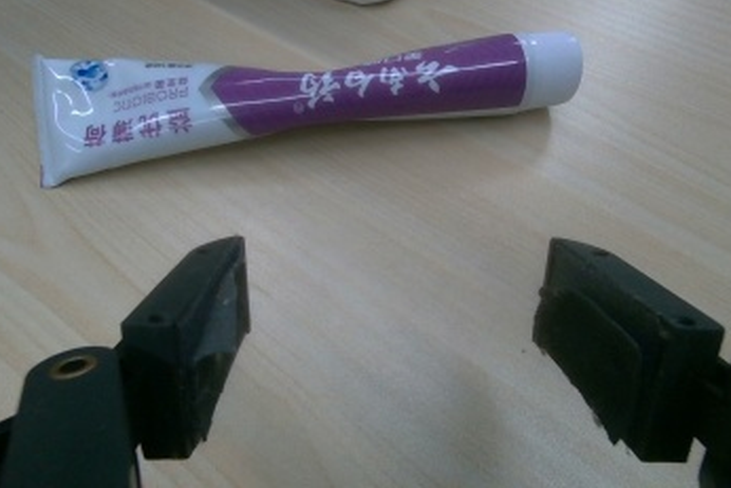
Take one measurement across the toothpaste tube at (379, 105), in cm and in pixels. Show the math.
Actual span ≈ 19.2 cm
Edge pixels: (38, 122), (572, 96)
Span in the image = √((572 − 38)² + (122 − 96)²) = 535 px
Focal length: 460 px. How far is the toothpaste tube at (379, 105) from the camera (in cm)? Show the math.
Depth = focal length × actual span ÷ span in the image = 460 × 19.2 ÷ 535 = 16.5 cm
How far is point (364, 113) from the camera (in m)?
0.160
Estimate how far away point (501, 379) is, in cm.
13.1
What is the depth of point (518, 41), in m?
0.162
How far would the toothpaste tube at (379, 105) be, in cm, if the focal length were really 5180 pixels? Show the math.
Depth = focal length × actual span ÷ span in the image = 5180 × 19.2 ÷ 535 = 185.9 cm
